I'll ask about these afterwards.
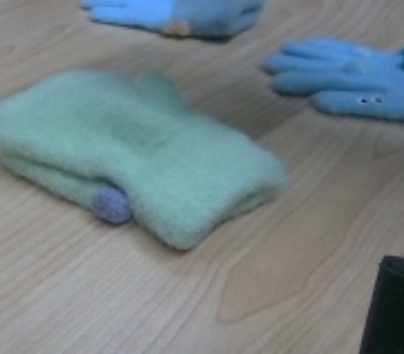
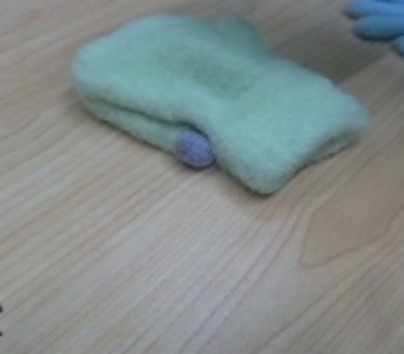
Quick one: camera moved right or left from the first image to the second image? left
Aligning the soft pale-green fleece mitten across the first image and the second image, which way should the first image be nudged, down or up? up
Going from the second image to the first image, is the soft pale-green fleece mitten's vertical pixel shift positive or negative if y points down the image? positive
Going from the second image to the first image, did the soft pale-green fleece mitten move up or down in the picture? down
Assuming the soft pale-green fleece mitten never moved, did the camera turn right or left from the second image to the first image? right
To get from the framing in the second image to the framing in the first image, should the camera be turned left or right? right
